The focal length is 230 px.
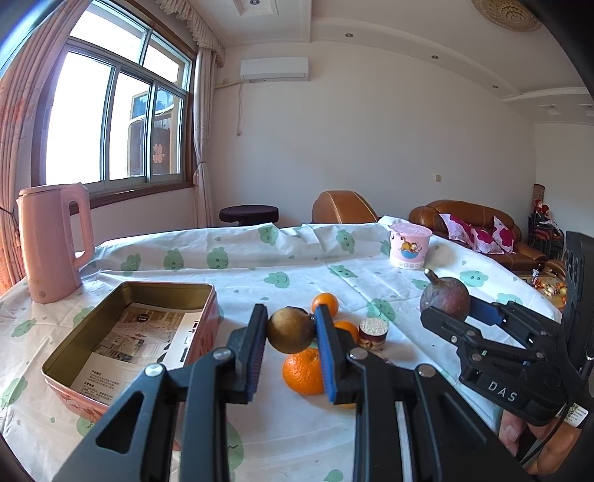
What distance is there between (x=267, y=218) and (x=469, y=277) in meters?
1.922

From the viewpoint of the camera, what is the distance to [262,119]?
2268 mm

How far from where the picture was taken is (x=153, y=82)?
1.250 metres

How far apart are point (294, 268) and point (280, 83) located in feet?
8.607

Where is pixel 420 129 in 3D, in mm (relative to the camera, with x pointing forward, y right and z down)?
(2179, 1624, -1549)

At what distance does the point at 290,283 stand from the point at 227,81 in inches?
111.11

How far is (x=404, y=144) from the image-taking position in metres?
2.268

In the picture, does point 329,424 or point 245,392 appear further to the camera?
point 329,424

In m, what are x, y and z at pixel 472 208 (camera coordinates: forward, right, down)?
(2.208, 2.369, -0.587)

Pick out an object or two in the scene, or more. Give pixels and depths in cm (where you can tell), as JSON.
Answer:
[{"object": "pink cartoon cup", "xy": [410, 247], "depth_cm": 43.4}, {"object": "small round brown fruit", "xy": [290, 331], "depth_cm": 10.3}, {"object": "open pink tin", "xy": [111, 341], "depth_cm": 20.2}, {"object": "pink kettle", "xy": [52, 241]}, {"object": "small round brown-and-white snack", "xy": [373, 329], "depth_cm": 22.5}]

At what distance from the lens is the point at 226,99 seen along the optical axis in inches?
85.83

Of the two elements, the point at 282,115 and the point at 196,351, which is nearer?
the point at 196,351

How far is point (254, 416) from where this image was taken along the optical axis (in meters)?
0.150

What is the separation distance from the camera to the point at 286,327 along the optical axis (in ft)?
0.342

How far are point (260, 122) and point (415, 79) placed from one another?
2133 millimetres

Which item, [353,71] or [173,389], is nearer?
[173,389]

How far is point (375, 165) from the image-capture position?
2386 millimetres

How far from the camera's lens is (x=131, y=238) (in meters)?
0.426
